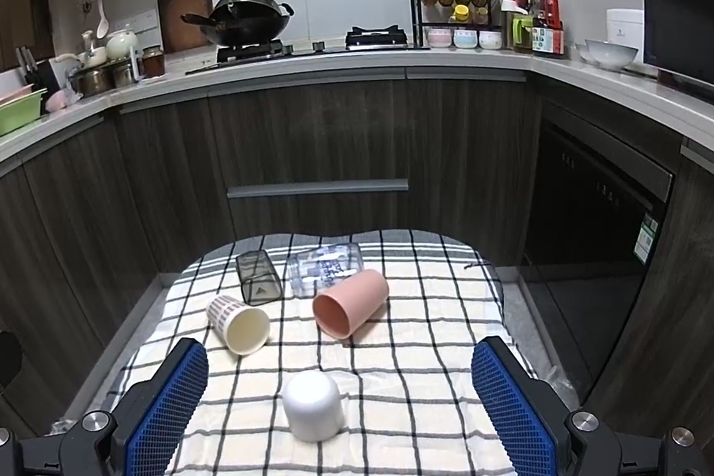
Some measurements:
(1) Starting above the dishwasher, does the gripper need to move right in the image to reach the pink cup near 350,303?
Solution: no
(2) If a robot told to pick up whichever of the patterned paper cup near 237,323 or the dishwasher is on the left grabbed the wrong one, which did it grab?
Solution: the dishwasher
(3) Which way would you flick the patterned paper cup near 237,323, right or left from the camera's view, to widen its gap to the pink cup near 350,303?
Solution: left
